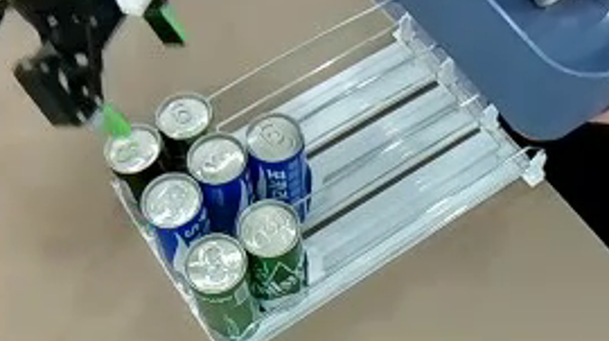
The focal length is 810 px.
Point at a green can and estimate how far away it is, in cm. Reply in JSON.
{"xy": [213, 269], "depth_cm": 63.3}
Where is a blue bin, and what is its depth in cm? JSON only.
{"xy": [479, 21], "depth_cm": 59.9}
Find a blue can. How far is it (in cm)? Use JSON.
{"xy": [217, 156], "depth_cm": 67.4}
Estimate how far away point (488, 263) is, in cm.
80.4
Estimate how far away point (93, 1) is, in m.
0.472
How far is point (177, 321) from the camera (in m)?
0.764
